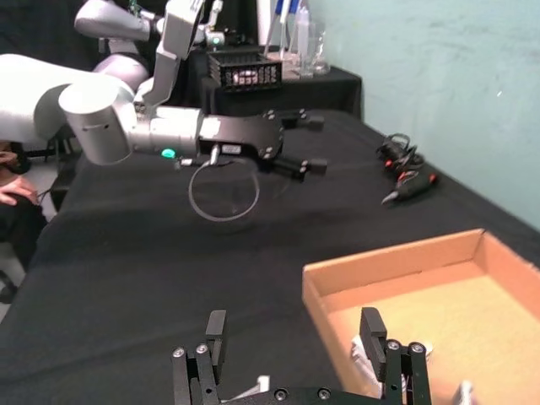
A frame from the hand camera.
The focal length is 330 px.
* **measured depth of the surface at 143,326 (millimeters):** 301
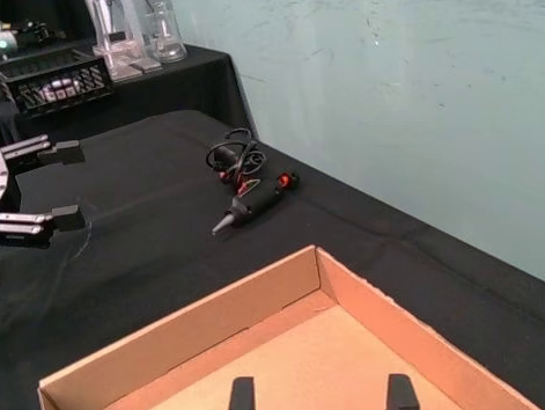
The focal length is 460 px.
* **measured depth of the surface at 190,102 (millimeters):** 1277
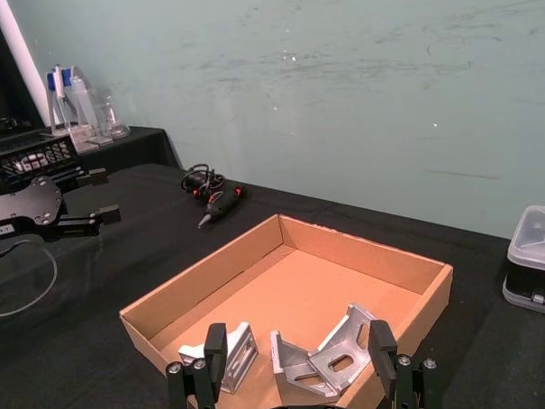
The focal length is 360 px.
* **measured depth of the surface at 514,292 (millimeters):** 287
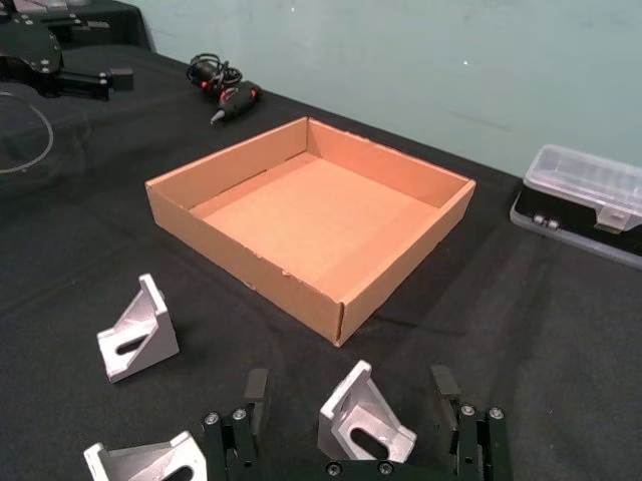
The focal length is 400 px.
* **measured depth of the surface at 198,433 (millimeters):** 206
